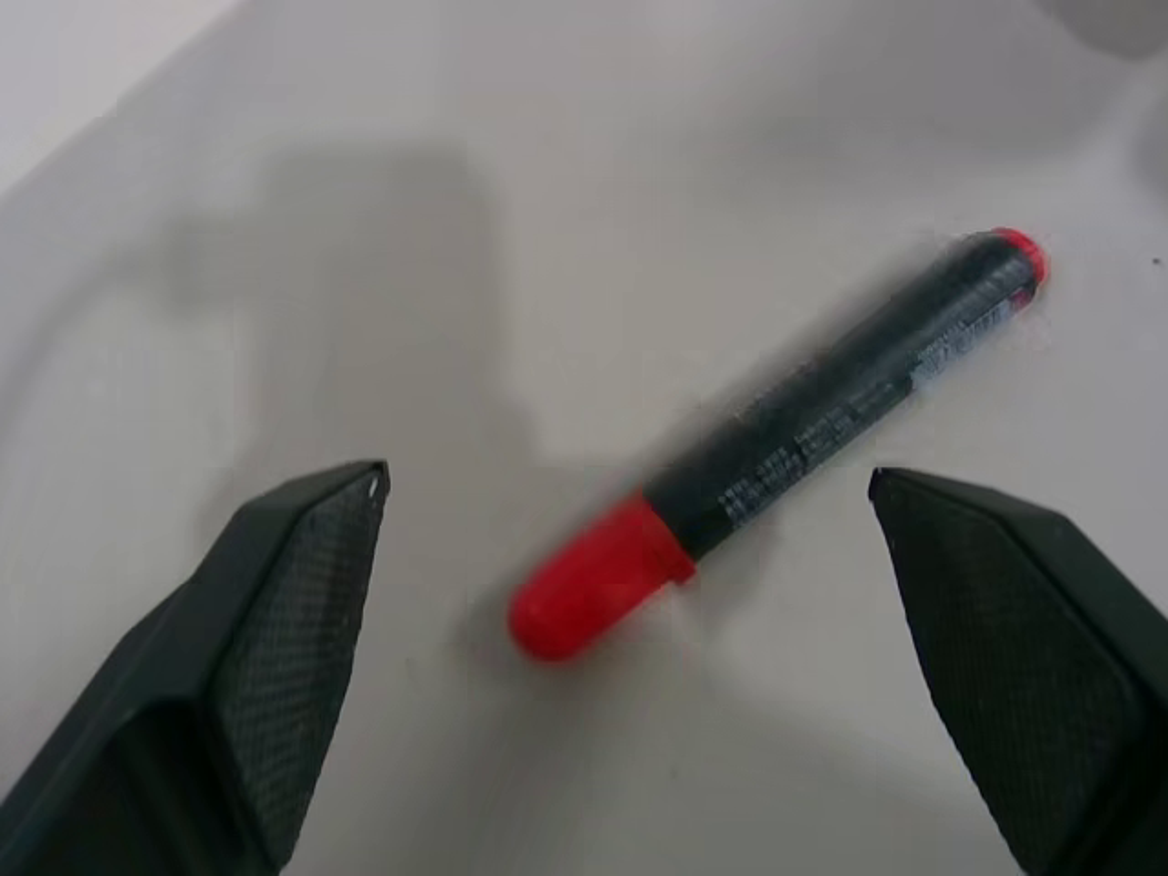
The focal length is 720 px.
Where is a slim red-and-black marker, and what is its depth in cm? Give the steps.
Pixel: (646, 546)
Edges: (518, 643), (1038, 247)
Apparent span = √((1038 - 518)² + (643 - 247)²) = 654 px
Physical span ≈ 13.5 cm
Depth = focal length · physical span / apparent span = 720 · 13.5 / 654 = 14.9 cm
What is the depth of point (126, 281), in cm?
19.1
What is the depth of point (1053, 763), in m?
0.07
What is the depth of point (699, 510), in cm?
14.5
